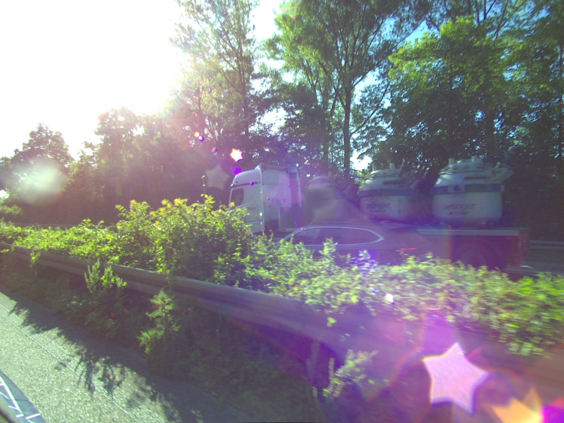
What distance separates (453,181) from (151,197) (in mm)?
31773

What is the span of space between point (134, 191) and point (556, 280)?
41.4 m

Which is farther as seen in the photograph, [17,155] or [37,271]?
[17,155]

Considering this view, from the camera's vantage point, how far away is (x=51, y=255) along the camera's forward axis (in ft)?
23.4

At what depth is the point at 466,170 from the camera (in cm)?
1022

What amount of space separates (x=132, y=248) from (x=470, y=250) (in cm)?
619

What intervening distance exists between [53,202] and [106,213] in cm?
1806

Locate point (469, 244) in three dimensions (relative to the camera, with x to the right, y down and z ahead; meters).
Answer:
(3.17, 0.54, 5.93)

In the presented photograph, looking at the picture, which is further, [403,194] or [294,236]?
[403,194]

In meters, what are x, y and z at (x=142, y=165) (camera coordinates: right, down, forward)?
(-14.69, -4.72, 37.16)

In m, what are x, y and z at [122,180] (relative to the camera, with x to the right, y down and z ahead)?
(-17.35, -3.26, 38.24)

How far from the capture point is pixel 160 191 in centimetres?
3569

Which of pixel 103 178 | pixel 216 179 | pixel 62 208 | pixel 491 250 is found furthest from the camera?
pixel 62 208

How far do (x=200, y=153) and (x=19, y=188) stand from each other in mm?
48875

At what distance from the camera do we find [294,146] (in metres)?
30.4

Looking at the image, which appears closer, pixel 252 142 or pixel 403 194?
pixel 403 194

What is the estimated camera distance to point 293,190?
43.6ft

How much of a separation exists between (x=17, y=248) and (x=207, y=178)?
21.0m

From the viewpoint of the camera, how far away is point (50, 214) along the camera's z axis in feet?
180

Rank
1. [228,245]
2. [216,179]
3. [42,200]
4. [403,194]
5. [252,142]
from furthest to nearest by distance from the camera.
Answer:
1. [42,200]
2. [252,142]
3. [216,179]
4. [403,194]
5. [228,245]

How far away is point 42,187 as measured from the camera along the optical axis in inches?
2254

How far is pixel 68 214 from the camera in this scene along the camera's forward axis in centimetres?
5153

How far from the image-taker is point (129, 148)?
1583 inches
